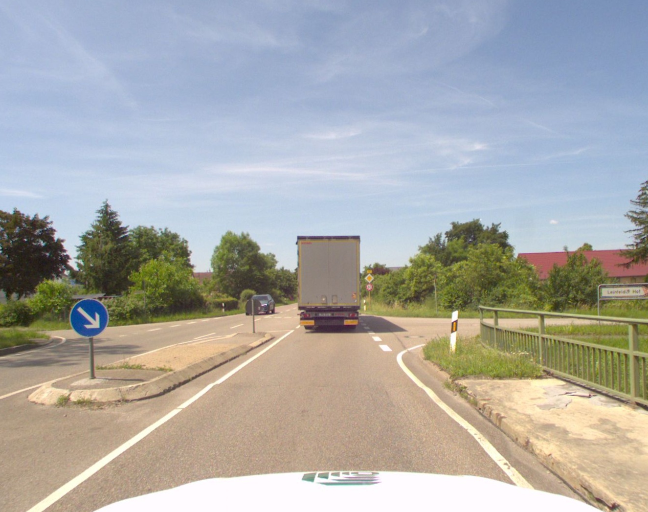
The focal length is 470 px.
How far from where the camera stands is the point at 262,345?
14794mm

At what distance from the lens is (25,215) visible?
181 feet

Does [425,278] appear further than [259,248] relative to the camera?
No

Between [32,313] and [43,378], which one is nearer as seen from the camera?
[43,378]

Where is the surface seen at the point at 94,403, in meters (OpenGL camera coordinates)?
(-3.32, -2.11, -6.78)

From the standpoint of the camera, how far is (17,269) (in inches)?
2117

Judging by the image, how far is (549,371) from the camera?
670 cm

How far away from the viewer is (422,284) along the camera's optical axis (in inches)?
1682

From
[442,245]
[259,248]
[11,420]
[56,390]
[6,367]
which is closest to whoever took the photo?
[11,420]

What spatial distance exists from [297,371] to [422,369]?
2.52m

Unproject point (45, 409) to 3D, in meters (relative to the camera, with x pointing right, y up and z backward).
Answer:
(-3.86, -2.12, -6.53)

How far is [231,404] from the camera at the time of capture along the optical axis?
21.9 ft

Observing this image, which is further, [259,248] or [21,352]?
[259,248]

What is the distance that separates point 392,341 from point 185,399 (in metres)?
9.52

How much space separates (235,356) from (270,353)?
4.17ft

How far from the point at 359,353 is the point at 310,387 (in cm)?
485

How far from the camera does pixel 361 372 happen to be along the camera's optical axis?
9.01 meters

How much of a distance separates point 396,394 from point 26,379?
22.2ft

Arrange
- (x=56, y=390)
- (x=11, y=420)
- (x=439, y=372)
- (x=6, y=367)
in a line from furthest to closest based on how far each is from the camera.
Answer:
(x=6, y=367) > (x=439, y=372) > (x=56, y=390) > (x=11, y=420)

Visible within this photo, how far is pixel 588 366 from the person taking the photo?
20.1 ft

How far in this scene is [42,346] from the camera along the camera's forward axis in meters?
15.8

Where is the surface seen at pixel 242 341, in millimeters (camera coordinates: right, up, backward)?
(-2614, -2744, -15242)

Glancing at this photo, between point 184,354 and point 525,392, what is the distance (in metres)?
7.39
